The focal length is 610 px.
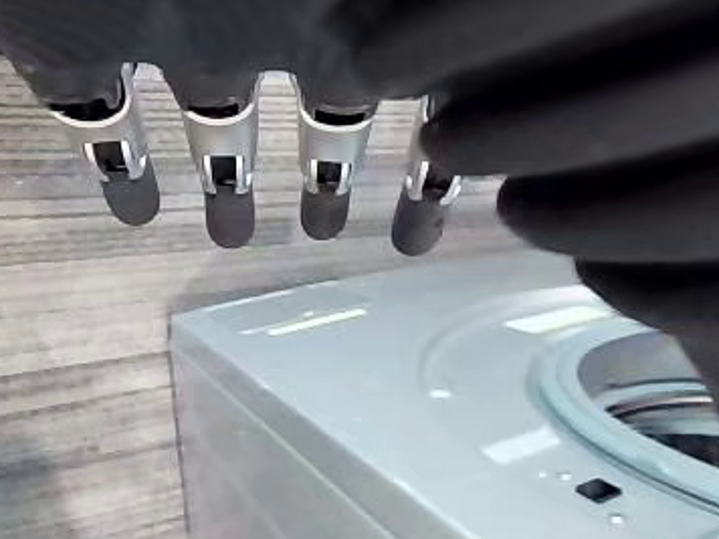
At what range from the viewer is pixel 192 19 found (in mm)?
78

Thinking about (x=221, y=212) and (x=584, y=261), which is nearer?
(x=584, y=261)

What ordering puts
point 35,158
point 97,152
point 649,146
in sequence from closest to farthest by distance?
point 649,146
point 97,152
point 35,158

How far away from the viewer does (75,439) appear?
604 millimetres

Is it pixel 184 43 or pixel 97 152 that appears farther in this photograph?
pixel 97 152

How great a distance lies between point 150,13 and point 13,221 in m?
0.553

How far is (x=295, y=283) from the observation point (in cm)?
69.6

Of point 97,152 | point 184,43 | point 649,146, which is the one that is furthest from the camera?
point 97,152

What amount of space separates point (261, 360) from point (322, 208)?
0.748 ft

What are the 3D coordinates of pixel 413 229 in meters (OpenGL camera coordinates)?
(0.020, 0.015, -0.233)

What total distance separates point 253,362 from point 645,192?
0.425m

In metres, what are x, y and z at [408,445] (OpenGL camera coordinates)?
(0.026, -0.094, -0.323)

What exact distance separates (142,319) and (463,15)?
606mm

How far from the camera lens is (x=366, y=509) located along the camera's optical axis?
0.330 metres

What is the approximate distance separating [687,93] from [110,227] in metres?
0.597

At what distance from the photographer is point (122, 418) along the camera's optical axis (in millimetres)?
623

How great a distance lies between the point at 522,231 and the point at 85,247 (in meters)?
0.573

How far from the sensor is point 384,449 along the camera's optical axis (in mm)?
323

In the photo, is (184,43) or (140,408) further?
(140,408)

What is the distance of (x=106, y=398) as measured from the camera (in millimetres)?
612

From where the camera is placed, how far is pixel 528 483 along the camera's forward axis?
0.903 feet

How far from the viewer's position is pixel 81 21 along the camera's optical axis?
79 millimetres

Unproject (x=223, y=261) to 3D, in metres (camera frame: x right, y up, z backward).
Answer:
(-0.147, 0.008, -0.646)
